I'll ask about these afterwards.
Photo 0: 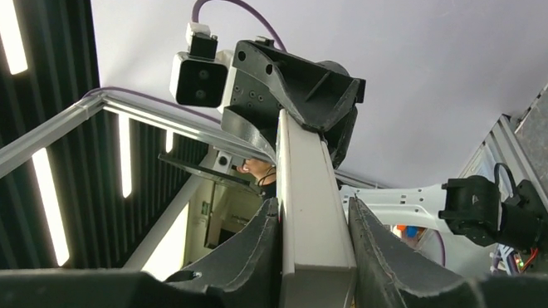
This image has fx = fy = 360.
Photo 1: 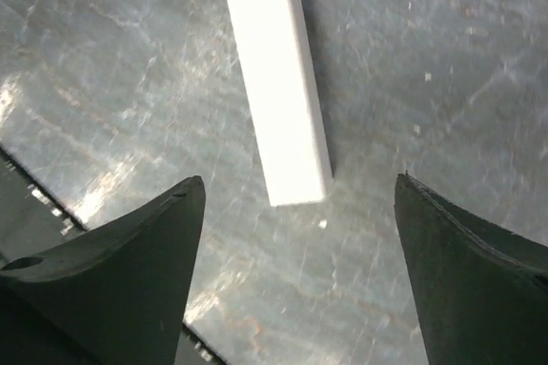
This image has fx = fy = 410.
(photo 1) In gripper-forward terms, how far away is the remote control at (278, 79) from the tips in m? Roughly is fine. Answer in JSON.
{"answer_m": 0.06}
